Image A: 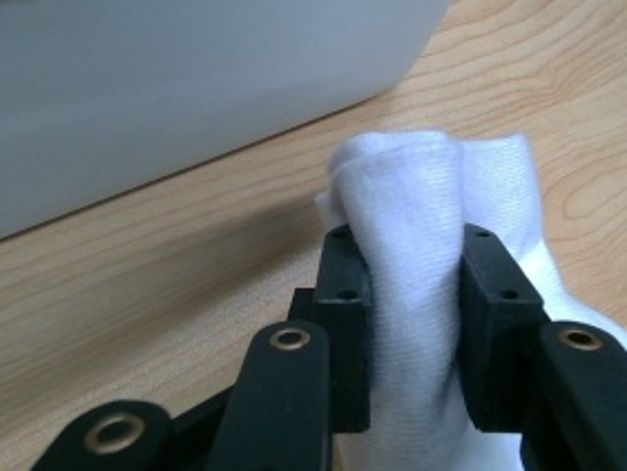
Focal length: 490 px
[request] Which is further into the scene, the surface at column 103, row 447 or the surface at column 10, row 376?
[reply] Ranking the surface at column 103, row 447 and the surface at column 10, row 376 by depth, the farther comes out as the surface at column 10, row 376.
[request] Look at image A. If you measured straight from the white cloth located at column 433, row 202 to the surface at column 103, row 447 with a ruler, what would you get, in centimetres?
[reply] Measured in 3D, the distance from the white cloth located at column 433, row 202 to the surface at column 103, row 447 is 6.6 cm.
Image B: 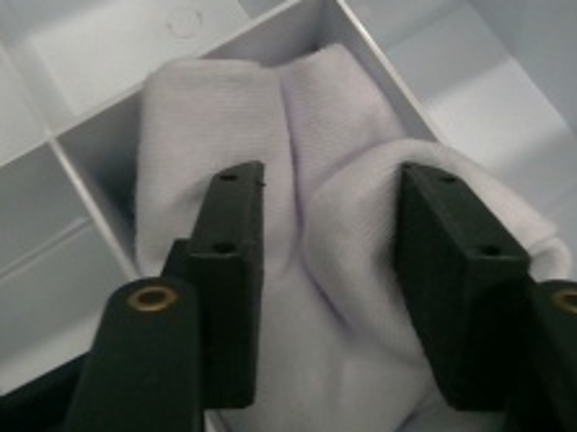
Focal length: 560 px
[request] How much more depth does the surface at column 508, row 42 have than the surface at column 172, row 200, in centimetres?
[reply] The range offset of the surface at column 508, row 42 beyond the surface at column 172, row 200 is 11.0 cm.
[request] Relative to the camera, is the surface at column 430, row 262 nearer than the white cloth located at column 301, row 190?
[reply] Yes.
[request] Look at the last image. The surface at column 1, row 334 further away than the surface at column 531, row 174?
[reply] No.
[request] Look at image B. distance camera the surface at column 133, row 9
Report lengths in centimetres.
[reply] Relative to the camera, the surface at column 133, row 9 sits at a depth of 21.4 cm.
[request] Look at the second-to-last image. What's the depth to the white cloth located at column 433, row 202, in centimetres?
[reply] The estimated depth of the white cloth located at column 433, row 202 from the camera is 9.1 cm.
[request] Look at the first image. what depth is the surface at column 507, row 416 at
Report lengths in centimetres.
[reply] The distance from the camera to the surface at column 507, row 416 comes out to 7.7 cm.
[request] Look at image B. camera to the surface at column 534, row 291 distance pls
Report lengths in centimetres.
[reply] In camera coordinates, the surface at column 534, row 291 has a depth of 7.3 cm.
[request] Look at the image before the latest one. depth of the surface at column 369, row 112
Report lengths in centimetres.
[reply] The photo places the surface at column 369, row 112 at a depth of 22.8 cm.
